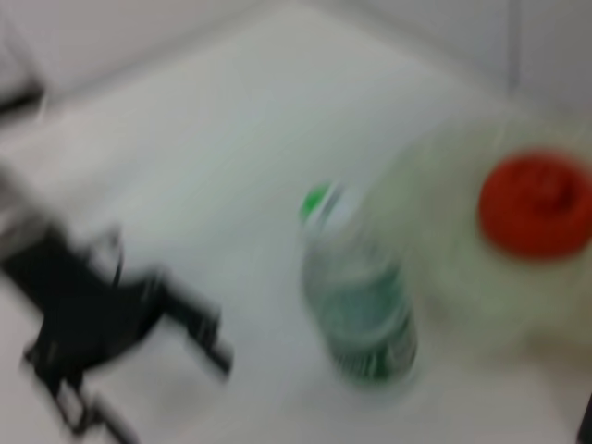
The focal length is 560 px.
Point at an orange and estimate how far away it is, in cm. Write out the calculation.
Pixel: (537, 203)
Endpoints: (534, 150), (534, 258)
Apparent size = 258 - 150 = 108 px
Physical size ≈ 7.9 cm
Distance = focal length × physical size / apparent size = 560 × 7.9 / 108 = 41.0 cm
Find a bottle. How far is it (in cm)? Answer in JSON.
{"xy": [362, 314], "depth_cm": 31.3}
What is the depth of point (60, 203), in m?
0.61
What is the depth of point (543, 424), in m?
0.35
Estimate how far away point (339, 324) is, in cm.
32.0
